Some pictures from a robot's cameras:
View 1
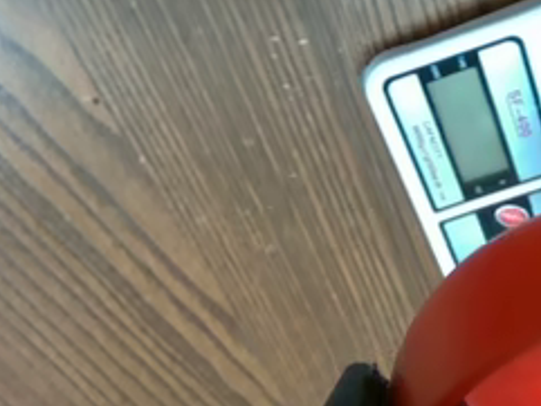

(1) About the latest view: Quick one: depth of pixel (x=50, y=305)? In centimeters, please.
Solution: Somewhere near 34.3 centimetres.
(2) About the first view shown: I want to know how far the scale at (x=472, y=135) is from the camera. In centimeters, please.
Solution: Around 28.3 centimetres.
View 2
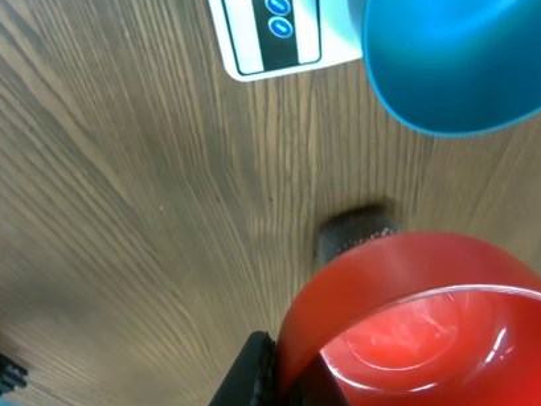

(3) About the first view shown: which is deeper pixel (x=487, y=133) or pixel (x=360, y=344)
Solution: Pixel (x=360, y=344) is the farther one.
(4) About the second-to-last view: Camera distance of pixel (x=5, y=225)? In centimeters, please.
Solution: Somewhere near 31.8 centimetres.
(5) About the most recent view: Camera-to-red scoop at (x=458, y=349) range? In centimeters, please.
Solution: 10.4 centimetres from the camera.
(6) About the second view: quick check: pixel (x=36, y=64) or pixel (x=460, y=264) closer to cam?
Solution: That would be pixel (x=460, y=264).
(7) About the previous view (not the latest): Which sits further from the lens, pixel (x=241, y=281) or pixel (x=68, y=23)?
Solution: Pixel (x=241, y=281), by depth.
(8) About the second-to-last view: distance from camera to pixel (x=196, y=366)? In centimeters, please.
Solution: The camera is 36.9 centimetres from pixel (x=196, y=366).
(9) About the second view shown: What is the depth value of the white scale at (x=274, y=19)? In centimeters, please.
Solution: Depth: 25.6 centimetres.
